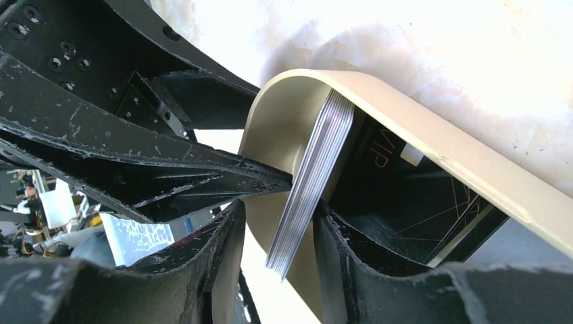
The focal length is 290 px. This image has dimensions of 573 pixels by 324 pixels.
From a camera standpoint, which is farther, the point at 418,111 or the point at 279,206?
the point at 279,206

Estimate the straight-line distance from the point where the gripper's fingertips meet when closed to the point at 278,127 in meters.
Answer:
0.040

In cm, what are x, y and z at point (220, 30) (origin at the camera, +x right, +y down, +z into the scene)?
(-5.0, -10.1, 22.0)

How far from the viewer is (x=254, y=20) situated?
0.626 feet

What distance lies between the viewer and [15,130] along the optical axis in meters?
0.090

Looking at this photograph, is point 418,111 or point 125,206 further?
point 125,206

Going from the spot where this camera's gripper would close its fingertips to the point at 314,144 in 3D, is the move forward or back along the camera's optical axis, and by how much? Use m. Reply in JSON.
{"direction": "back", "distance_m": 0.036}

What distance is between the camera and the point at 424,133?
90 millimetres

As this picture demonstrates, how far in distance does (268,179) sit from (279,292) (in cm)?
13.6

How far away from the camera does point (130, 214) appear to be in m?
0.147

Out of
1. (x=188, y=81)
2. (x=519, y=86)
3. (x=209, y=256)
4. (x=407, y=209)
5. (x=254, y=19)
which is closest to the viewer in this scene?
(x=209, y=256)

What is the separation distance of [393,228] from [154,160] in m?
0.109

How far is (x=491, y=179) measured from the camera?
0.079 metres

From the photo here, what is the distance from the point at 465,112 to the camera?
0.114 meters

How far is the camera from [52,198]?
844 millimetres

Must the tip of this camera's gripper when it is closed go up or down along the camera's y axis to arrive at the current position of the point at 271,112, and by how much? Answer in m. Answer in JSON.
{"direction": "up", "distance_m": 0.046}

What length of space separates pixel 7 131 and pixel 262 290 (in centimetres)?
21.2

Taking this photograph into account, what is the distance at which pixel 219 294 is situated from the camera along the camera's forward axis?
0.084 meters

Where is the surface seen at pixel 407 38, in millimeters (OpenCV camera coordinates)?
(52, -54, 124)

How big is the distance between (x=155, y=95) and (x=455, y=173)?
0.154m

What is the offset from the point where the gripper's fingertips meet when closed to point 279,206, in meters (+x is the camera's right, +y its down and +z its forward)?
(0.000, 0.004, 0.017)

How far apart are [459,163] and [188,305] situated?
0.077 m

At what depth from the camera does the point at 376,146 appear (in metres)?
0.134

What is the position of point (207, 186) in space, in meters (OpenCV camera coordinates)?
(-0.041, 0.012, 0.150)

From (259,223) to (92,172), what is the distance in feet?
0.268

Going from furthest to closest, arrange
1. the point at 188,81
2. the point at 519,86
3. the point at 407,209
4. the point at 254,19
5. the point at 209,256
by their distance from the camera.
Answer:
the point at 254,19 → the point at 188,81 → the point at 407,209 → the point at 519,86 → the point at 209,256
